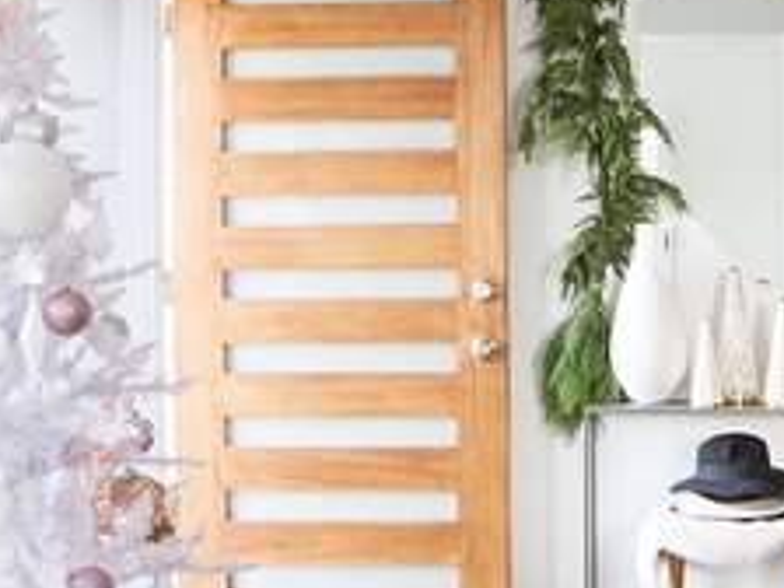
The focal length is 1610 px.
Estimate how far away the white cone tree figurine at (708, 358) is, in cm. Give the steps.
Endpoints: (702, 318), (709, 410)
Actual span ≈ 25.3 cm
Span in pixels = √((709 - 702)² + (410 - 318)²) = 92 px
Distance from the camera = focal length · actual span / span in pixels = 1610 · 25.3 / 92 = 442.8 cm
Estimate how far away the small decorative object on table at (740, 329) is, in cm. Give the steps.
Endpoints: (733, 267), (739, 407)
Actual span ≈ 38.8 cm
Span in pixels = √((739 - 733)² + (407 - 267)²) = 140 px
Distance from the camera = focal length · actual span / span in pixels = 1610 · 38.8 / 140 = 446.2 cm
